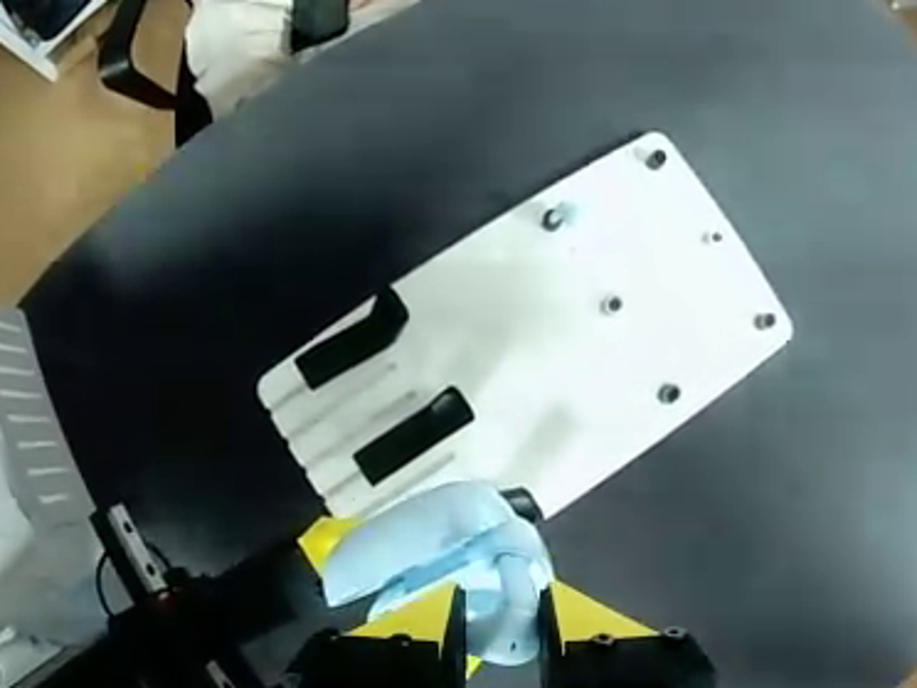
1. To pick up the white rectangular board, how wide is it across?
About 15.9 centimeters.
